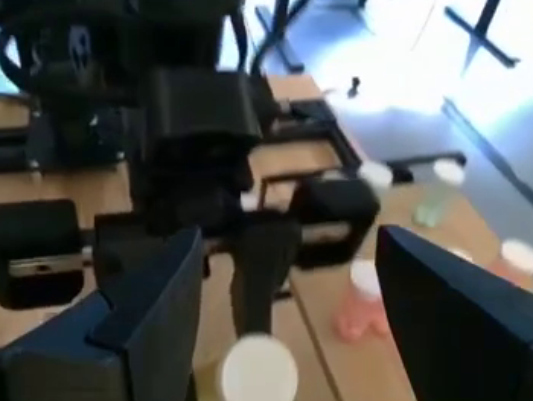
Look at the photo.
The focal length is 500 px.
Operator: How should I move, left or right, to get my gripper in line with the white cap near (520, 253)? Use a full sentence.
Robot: The lateral correction needed for the white cap near (520, 253) is to the right.
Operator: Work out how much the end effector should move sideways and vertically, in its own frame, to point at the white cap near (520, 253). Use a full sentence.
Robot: The sideways and vertical offset from the gripper's axis to the white cap near (520, 253) is 17.5 cm right and 12.3 cm down.
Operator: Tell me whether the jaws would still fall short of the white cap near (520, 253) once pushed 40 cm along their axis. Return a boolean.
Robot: False
